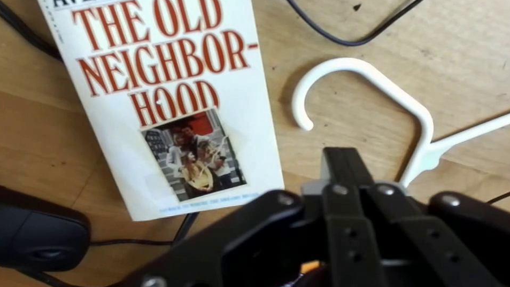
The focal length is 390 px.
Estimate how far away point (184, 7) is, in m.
0.20
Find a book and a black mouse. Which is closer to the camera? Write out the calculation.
Book: at (162, 71), depth: about 21.9 cm
Black mouse: at (10, 226), depth: about 26.3 cm
Compare the depths: 21.9 < 26.3
Closer: book
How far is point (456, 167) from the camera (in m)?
0.29
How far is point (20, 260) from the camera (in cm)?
27.5
